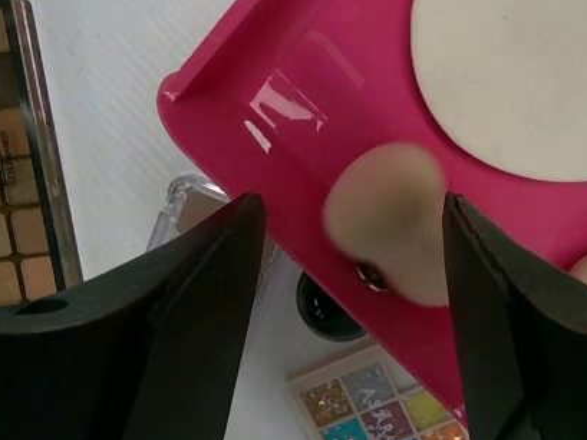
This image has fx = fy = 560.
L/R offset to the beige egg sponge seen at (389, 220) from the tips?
From here, 1.0 centimeters to the right.

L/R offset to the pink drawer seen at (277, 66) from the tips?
From here, 2.6 centimeters to the left.

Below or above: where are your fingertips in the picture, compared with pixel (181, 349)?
The fingertips appear above pixel (181, 349) in the picture.

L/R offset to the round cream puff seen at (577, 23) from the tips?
From here, 6.0 centimeters to the right.

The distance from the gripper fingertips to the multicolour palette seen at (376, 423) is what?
13.5 centimeters.

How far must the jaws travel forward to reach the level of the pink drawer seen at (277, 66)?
Looks like 5.5 centimeters.

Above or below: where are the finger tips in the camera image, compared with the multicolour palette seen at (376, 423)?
In the camera image, the finger tips are above the multicolour palette seen at (376, 423).

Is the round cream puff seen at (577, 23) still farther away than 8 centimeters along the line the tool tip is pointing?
No

